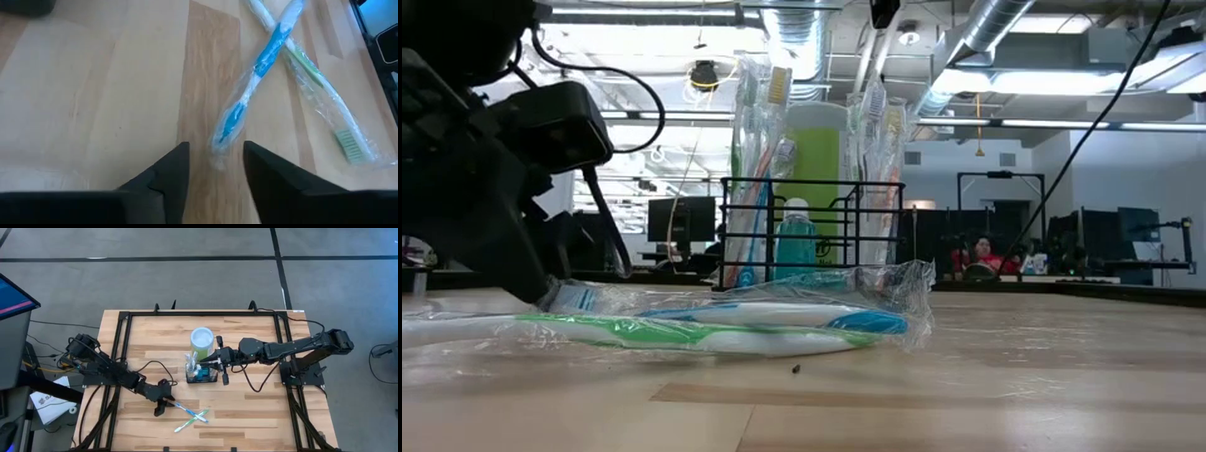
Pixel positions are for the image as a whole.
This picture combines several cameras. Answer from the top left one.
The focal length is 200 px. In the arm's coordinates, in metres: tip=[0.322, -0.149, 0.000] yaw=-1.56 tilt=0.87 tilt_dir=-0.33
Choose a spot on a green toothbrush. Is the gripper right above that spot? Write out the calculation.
Green toothbrush: at (353, 146)
Spot straight below the gripper: (211, 153)
Offset right in the picture ≈ 0.125 m
Offset up in the picture ≈ 0.016 m
Picture right, in the arm's axes = (cos(yaw), sin(yaw)) = (cos(-1.56), sin(-1.56)) = (0.011, -1.000)
Picture up, in the arm's axes = (-sin(yaw), cos(yaw)) = (1.000, 0.011)
Move = offset right · picture right + offset up · picture up = 0.125 · (0.011, -1.000) + 0.016 · (1.000, 0.011) = (0.017, -0.125) m
Goal = tip + move = (0.322, -0.149) + (0.017, -0.125) = (0.339, -0.274) m
Distance to move = √(0.017² + (-0.125)²) = 0.126 m
Lined up (within 0.02 m)? 0.126 ≥ 0.02, so no
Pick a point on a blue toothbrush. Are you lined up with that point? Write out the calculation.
Blue toothbrush: at (258, 74)
Spot straight below the gripper: (211, 153)
Offset right in the picture ≈ 0.035 m
Offset up in the picture ≈ 0.059 m
Picture right, in the arm's axes = (cos(yaw), sin(yaw)) = (cos(-1.56), sin(-1.56)) = (0.011, -1.000)
Picture up, in the arm's axes = (-sin(yaw), cos(yaw)) = (1.000, 0.011)
Move = offset right · picture right + offset up · picture up = 0.035 · (0.011, -1.000) + 0.059 · (1.000, 0.011) = (0.059, -0.034) m
Goal = tip + move = (0.322, -0.149) + (0.059, -0.034) = (0.381, -0.183) m
Distance to move = √(0.059² + (-0.034)²) = 0.068 m
Lined up (within 0.02 m)? 0.068 ≥ 0.02, so no
